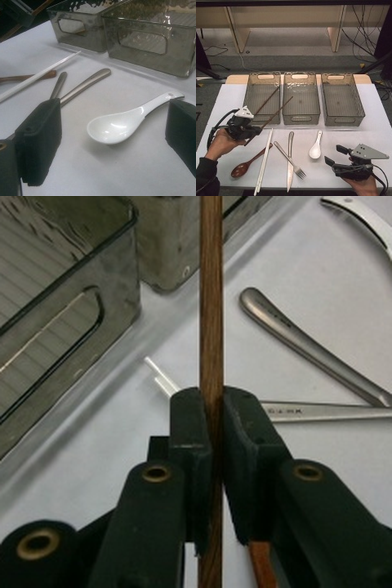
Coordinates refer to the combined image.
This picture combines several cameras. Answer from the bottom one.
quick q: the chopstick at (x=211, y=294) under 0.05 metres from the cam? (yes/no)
no

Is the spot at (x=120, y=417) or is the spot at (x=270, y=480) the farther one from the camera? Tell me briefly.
The spot at (x=120, y=417), I'd say.

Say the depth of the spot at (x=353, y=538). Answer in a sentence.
It's 0.053 metres away.

